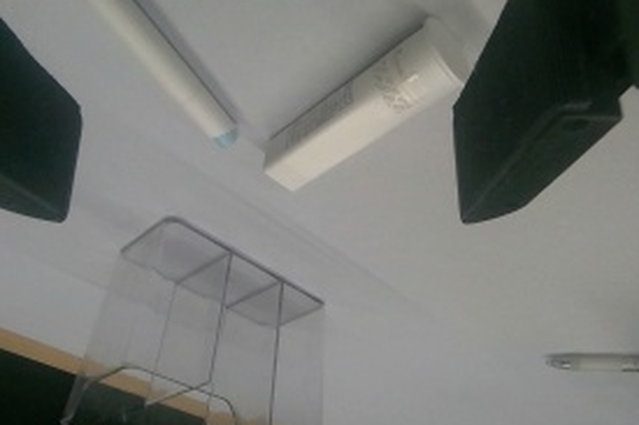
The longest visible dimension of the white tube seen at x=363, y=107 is 9.1 cm.
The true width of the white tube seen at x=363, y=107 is 2.4 cm.
